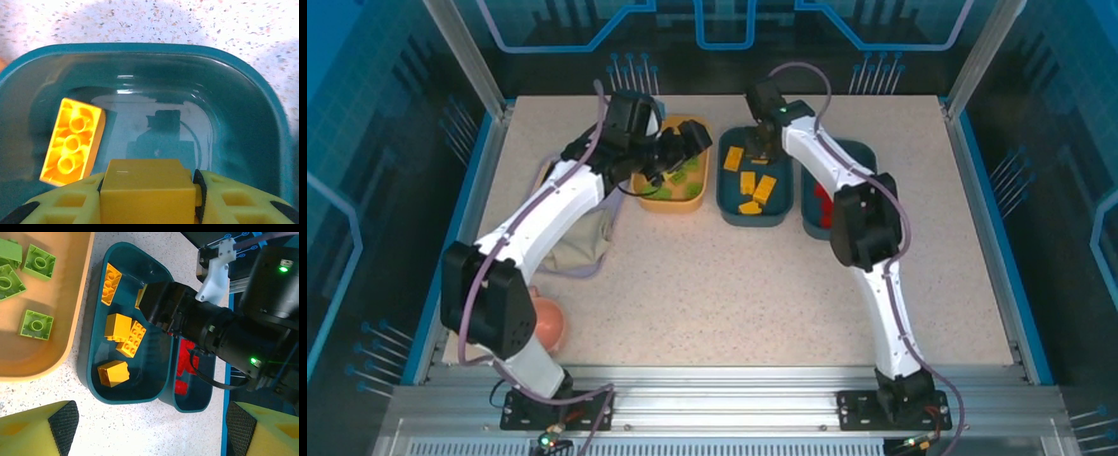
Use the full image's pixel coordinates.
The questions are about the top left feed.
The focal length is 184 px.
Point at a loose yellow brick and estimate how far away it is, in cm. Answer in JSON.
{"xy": [72, 142], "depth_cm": 13.9}
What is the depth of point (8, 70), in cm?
9.6
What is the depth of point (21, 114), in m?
0.116
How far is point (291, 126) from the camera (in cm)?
14.9
